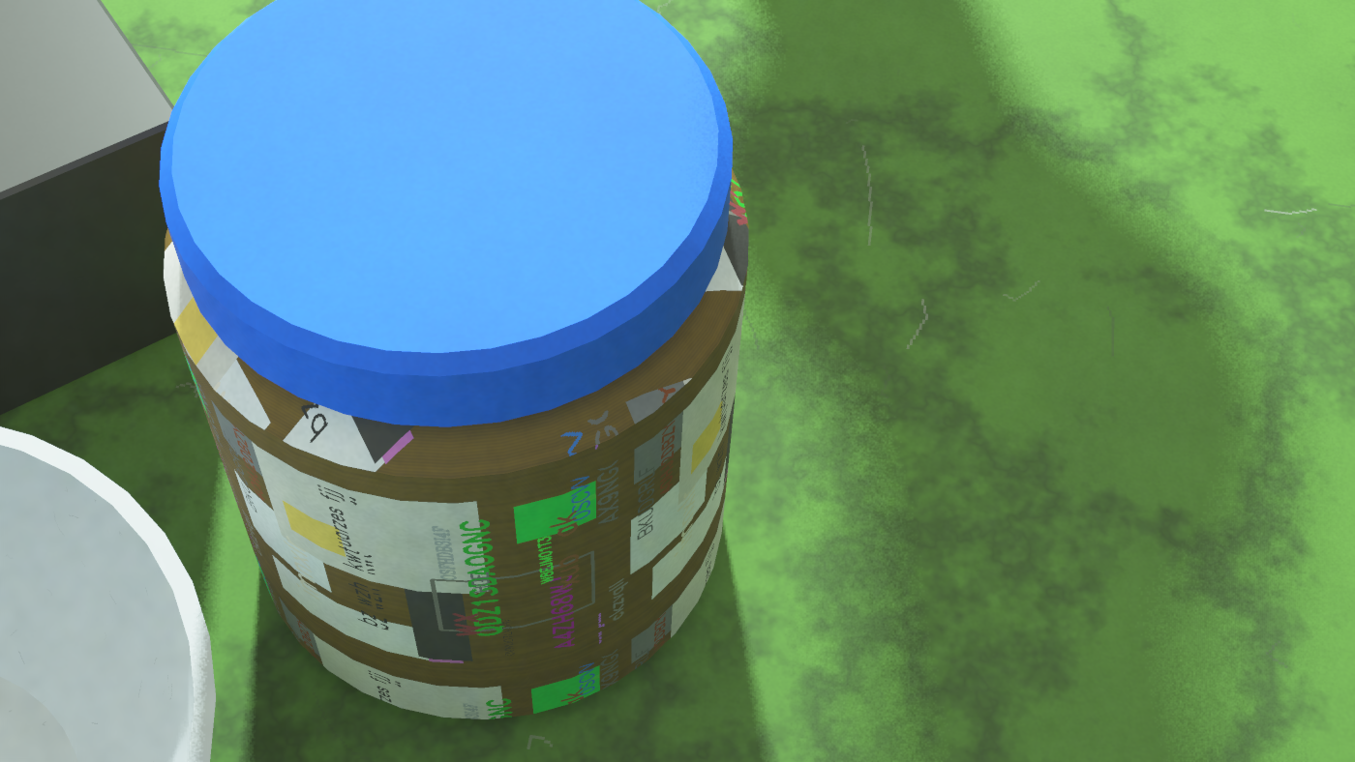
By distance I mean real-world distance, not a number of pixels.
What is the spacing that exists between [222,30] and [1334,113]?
243 millimetres

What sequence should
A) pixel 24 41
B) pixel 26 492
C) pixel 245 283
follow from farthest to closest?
pixel 24 41 → pixel 26 492 → pixel 245 283

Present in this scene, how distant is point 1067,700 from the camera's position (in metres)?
0.291

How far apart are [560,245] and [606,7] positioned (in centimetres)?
4.3

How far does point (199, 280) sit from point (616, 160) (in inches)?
2.16

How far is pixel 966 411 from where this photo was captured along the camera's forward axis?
0.325m

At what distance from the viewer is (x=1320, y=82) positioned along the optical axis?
0.378 meters

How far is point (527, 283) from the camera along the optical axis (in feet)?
0.696

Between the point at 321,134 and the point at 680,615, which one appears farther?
the point at 680,615

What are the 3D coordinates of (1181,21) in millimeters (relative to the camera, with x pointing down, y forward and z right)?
(-81, 387, 113)

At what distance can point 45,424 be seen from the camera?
31.7 centimetres

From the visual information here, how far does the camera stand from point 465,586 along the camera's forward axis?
24.3 cm

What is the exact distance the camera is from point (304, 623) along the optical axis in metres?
0.275

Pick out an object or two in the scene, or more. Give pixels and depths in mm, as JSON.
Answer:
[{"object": "jar", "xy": [464, 333], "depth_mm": 207}]

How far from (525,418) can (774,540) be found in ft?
0.324

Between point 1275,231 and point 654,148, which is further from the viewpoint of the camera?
point 1275,231

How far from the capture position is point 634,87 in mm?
232

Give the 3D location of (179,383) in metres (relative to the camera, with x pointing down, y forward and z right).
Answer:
(0.000, 0.323, -0.094)
